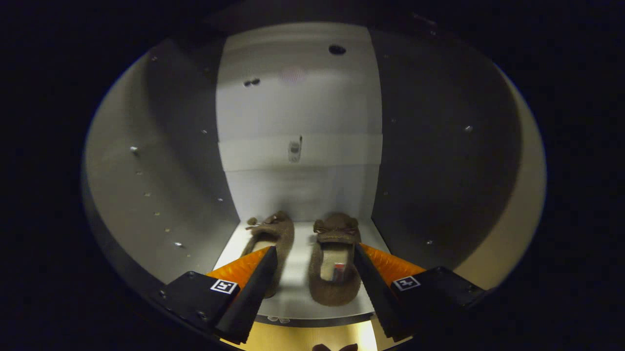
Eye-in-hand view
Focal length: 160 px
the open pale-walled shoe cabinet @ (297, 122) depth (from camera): 27 cm
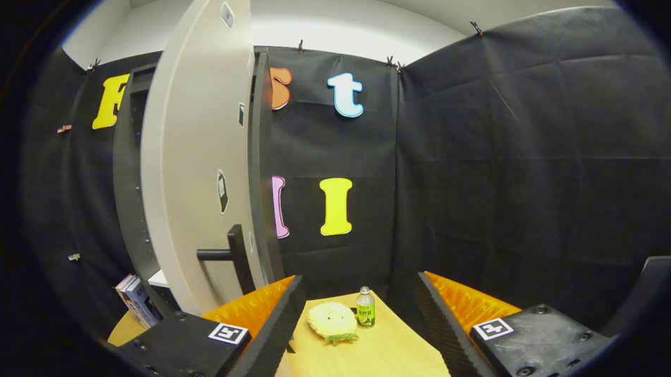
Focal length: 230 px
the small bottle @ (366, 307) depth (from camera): 65 cm
